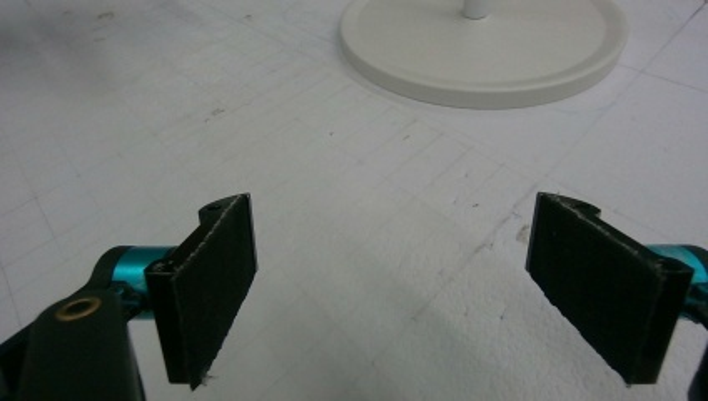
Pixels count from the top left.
Is pixel column 707, row 137 more distant from the camera than 280 mm?
Nope.
Is pixel column 259, row 219 more distant from the camera than 80 mm?
Yep.
Is pixel column 122, row 87 more distant from the camera than 600 mm?
Nope.
Is pixel column 209, row 224 more distant from the camera than 100 mm?
Nope.
Is pixel column 424, row 203 more distant from the camera than 83 mm?
Yep.
Is pixel column 682, row 294 more distant from the camera than 30 mm?
Yep.
What's the range from the camera to pixel column 329, row 343? Answer in a sentence.
The camera is 140 mm from pixel column 329, row 343.
